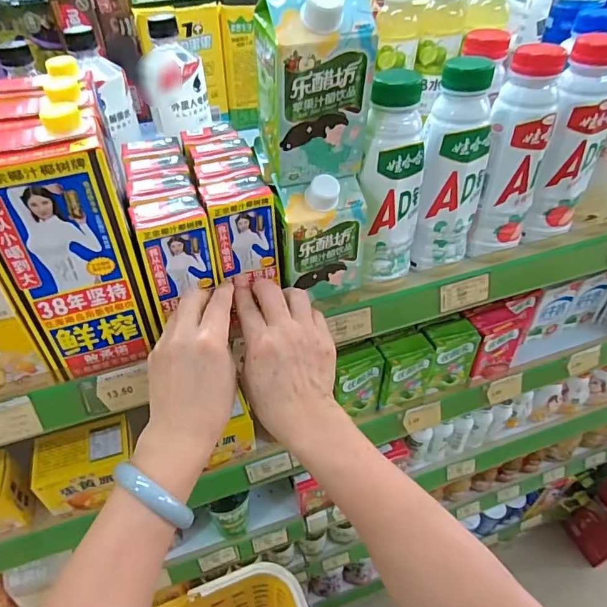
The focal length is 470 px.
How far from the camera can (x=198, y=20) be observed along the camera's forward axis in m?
0.65

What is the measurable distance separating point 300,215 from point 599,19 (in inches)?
14.73

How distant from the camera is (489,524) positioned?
1.27 m

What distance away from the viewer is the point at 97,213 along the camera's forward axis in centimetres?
32.3

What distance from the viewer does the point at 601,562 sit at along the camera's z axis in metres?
1.33

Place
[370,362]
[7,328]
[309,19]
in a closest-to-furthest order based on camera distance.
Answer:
1. [309,19]
2. [7,328]
3. [370,362]

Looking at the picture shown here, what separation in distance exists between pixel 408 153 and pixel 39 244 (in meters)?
0.29

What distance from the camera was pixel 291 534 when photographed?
803mm

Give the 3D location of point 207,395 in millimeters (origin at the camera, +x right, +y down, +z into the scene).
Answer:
(-70, 67, 332)

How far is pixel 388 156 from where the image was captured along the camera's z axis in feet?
1.28

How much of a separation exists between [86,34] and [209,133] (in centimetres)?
15.7

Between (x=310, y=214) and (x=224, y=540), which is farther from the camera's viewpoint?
(x=224, y=540)

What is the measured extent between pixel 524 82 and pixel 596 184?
172 millimetres

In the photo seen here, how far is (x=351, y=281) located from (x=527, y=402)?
58.3 cm

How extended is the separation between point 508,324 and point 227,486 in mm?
452

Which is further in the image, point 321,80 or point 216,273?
point 216,273

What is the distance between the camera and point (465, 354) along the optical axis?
0.63m

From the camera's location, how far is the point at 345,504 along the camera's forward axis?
34.1 cm

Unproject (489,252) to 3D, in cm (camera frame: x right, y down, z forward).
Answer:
(19.4, -5.3, 50.4)

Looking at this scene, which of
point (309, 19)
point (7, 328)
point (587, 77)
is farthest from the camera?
point (587, 77)

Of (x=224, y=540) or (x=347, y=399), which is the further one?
(x=224, y=540)

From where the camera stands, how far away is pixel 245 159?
0.42 metres

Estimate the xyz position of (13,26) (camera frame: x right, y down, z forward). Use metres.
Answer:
(-0.400, -0.381, 0.631)
